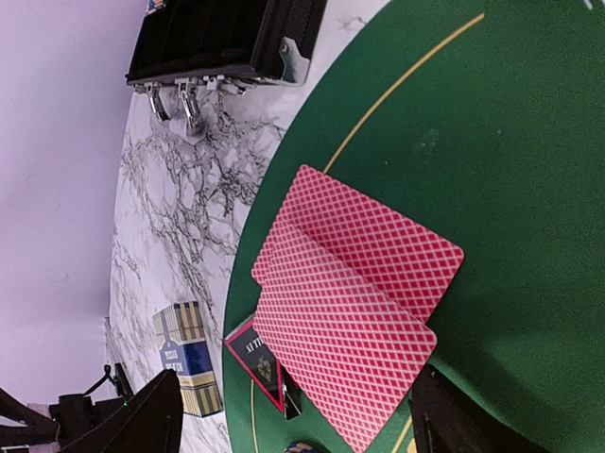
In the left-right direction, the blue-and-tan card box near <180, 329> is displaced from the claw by 8.6 cm left.
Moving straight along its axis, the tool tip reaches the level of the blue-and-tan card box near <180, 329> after 10.7 cm.
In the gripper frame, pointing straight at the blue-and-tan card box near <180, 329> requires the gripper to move down.
